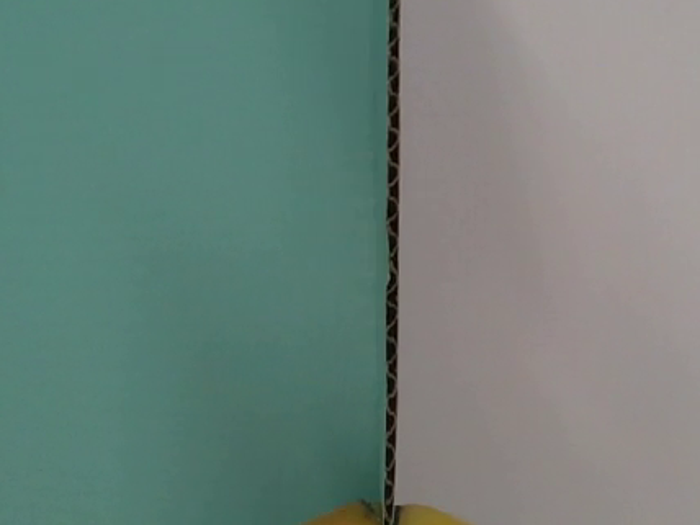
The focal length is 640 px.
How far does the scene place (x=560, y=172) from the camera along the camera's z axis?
0.245 metres

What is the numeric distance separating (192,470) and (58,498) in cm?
3.3

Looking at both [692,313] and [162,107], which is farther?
[692,313]

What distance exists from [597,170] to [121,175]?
7.04 inches

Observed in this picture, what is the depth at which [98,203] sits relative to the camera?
0.165 meters

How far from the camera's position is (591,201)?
248 millimetres

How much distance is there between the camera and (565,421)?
224 millimetres

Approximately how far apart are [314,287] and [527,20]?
15.8cm

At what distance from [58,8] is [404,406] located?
14.8 cm

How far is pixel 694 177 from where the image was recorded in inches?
10.68

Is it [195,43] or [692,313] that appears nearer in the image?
[195,43]

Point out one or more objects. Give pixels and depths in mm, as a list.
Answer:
- paper box (157, 236): 164 mm

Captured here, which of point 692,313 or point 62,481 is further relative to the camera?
point 692,313

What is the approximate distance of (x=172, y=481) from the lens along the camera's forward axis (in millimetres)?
155

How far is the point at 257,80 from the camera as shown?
6.65 inches

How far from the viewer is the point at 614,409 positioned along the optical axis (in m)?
0.233

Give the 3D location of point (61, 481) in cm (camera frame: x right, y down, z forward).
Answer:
(-7.0, 5.3, 15.6)

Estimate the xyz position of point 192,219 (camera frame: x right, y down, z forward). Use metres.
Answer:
(-0.039, -0.010, 0.164)
